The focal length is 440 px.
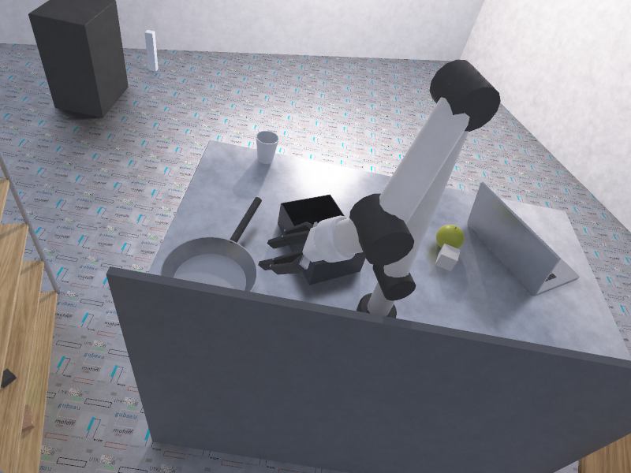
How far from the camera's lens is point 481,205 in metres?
1.361

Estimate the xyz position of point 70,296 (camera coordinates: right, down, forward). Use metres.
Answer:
(-1.088, 0.264, 1.944)

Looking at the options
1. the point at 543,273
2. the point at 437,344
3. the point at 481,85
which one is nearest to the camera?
the point at 481,85

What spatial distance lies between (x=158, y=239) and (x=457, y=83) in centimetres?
190.6

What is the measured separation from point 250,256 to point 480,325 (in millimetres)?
654

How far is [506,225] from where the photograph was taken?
4.213 feet

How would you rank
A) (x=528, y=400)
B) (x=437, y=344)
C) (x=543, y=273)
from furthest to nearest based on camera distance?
(x=543, y=273) > (x=528, y=400) > (x=437, y=344)

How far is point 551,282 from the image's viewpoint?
134.3 centimetres

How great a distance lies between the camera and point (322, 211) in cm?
137.2

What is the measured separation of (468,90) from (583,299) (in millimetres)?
1000

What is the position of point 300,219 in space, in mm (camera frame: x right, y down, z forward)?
(-45, -52, 1352)

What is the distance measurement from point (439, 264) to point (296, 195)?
1.647ft

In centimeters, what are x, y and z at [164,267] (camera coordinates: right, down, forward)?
(-37.9, 7.8, 109.9)

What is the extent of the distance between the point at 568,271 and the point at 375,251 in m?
1.033

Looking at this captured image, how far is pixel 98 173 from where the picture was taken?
2.499m

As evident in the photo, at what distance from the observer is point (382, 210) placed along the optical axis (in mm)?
657

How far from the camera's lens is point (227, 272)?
116.6cm

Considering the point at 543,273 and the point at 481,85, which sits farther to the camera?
the point at 543,273

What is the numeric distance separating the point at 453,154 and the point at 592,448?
109.2cm

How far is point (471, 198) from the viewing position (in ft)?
5.199

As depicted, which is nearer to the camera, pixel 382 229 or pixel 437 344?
pixel 382 229

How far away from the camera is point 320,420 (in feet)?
4.322

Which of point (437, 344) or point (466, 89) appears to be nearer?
point (466, 89)
